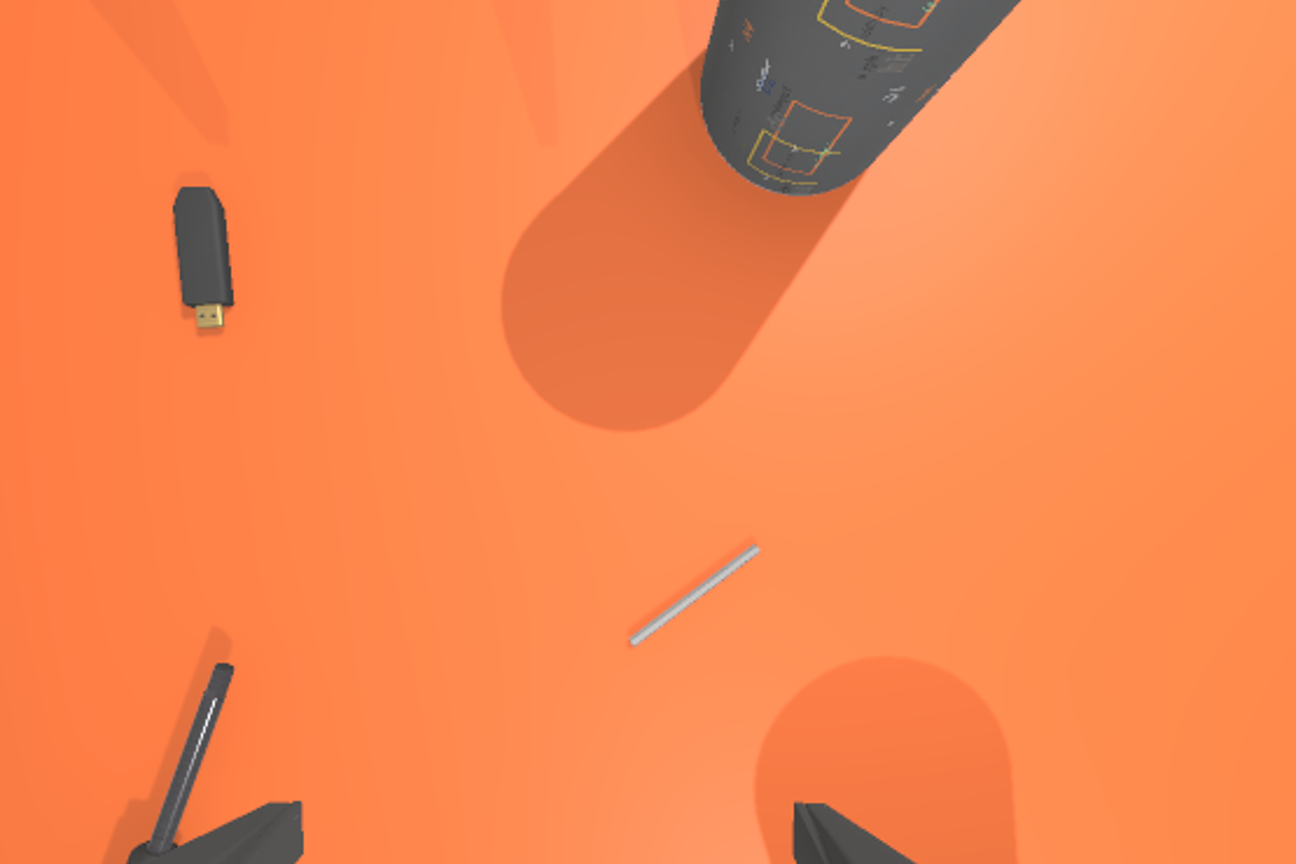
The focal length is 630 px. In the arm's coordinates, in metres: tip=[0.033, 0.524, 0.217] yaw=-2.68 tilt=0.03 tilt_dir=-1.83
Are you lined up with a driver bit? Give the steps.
Driver bit: pixel (694, 596)
Spot straight below the gripper: (579, 625)
Error right in the picture ≈ 0.039 m
Error up in the picture ≈ 0.011 m
Picture right, in the arm's axes = (cos(yaw), sin(yaw)) = (cos(-2.68), sin(-2.68)) = (-0.895, -0.445)
Picture up, in the arm's axes = (-sin(yaw), cos(yaw)) = (0.445, -0.895)
Move = error right × picture right + error up × picture up = 0.039 × (-0.895, -0.445) + 0.011 × (0.445, -0.895) = (-0.030, -0.027) m
New position = tip + move = (0.033, 0.524) + (-0.030, -0.027) = (0.003, 0.497) m
Length of the move = √((-0.030)² + (-0.027)²) = 0.040 m
Lined up (within 0.02 m)? 0.040 ≥ 0.02, so no
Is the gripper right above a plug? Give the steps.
Plug: pixel (204, 253)
Spot straight below the gripper: (579, 625)
Error right in the picture ≈ -0.121 m
Error up in the picture ≈ 0.121 m
Picture right, in the arm's axes = (cos(yaw), sin(yaw)) = (cos(-2.68), sin(-2.68)) = (-0.895, -0.445)
Picture up, in the arm's axes = (-sin(yaw), cos(yaw)) = (0.445, -0.895)
Move = error right × picture right + error up × picture up = -0.121 × (-0.895, -0.445) + 0.121 × (0.445, -0.895) = (0.162, -0.054) m
New position = tip + move = (0.033, 0.524) + (0.162, -0.054) = (0.195, 0.470) m
Length of the move = √(0.162² + (-0.054)²) = 0.171 m
Lined up (within 0.02 m)? 0.171 ≥ 0.02, so no
